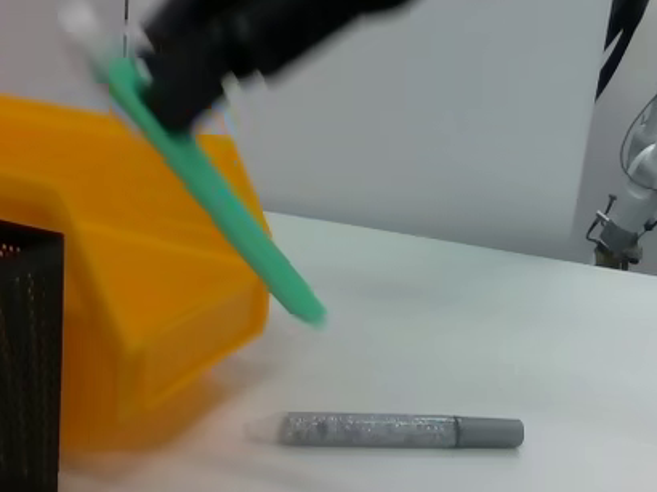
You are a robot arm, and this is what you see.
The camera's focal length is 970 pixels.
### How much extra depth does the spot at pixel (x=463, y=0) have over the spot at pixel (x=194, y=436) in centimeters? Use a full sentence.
The difference in camera distance, the spot at pixel (x=463, y=0) minus the spot at pixel (x=194, y=436), is 33.6 centimeters.

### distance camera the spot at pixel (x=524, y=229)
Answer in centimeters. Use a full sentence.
The spot at pixel (x=524, y=229) is at a depth of 82.0 centimeters.

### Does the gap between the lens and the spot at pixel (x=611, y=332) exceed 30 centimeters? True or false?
true

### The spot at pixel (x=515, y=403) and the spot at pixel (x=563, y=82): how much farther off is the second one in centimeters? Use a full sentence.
The front-to-back separation from the spot at pixel (x=515, y=403) back to the spot at pixel (x=563, y=82) is 27.0 centimeters.

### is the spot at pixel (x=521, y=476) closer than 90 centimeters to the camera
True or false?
true

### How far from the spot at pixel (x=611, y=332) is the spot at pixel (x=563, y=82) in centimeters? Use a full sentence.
The Euclidean distance from the spot at pixel (x=563, y=82) to the spot at pixel (x=611, y=332) measures 24.2 centimeters.

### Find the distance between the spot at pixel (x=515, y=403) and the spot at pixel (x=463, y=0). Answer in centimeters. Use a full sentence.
The distance from the spot at pixel (x=515, y=403) to the spot at pixel (x=463, y=0) is 38.6 centimeters.

